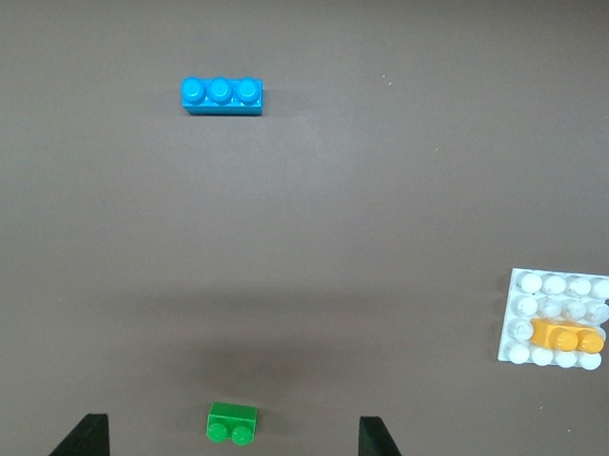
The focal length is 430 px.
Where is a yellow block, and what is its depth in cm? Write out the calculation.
Position in the image: (563, 336)
Endpoints: (565, 350), (568, 321)
Apparent size = sqrt((568 - 565)**2 + (350 - 321)**2) = 29 px
Physical size ~ 3.8 cm
Distance from the camera = focal length * physical size / apparent size = 430 * 3.8 / 29 = 56.3 cm
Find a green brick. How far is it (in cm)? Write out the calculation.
Position in the image: (233, 421)
Endpoints: (208, 421), (255, 427)
Apparent size = sqrt((255 - 208)**2 + (427 - 421)**2) = 47 px
Physical size ~ 6.1 cm
Distance from the camera = focal length * physical size / apparent size = 430 * 6.1 / 47 = 55.8 cm
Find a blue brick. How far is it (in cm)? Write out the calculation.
Position in the image: (221, 95)
Endpoints: (182, 95), (261, 95)
Apparent size = 261 - 182 = 79 px
Physical size ~ 9.2 cm
Distance from the camera = focal length * physical size / apparent size = 430 * 9.2 / 79 = 50.1 cm
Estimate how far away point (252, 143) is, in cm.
54.0
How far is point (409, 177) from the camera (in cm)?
54.4
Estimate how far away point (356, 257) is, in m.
0.559
